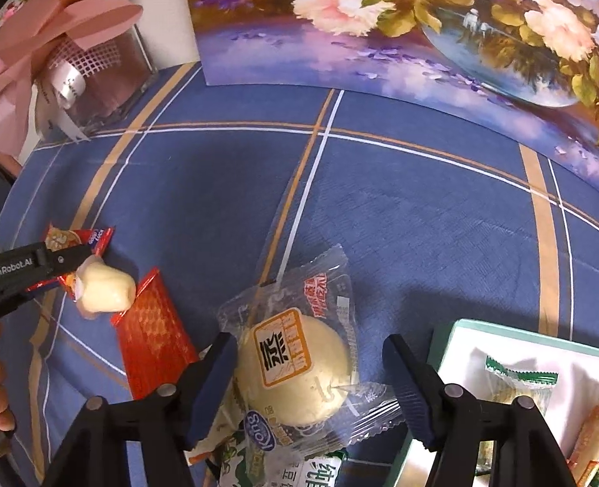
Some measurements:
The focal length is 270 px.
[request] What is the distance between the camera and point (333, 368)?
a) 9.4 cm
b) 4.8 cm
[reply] a) 9.4 cm
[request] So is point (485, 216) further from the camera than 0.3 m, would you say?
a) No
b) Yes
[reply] a) No
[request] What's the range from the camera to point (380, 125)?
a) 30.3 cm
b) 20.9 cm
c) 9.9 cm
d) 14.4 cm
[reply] b) 20.9 cm
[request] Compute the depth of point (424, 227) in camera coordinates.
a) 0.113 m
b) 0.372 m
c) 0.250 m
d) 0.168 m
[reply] d) 0.168 m
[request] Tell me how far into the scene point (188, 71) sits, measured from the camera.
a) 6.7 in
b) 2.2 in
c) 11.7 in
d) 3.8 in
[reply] c) 11.7 in
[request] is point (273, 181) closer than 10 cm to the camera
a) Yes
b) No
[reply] b) No
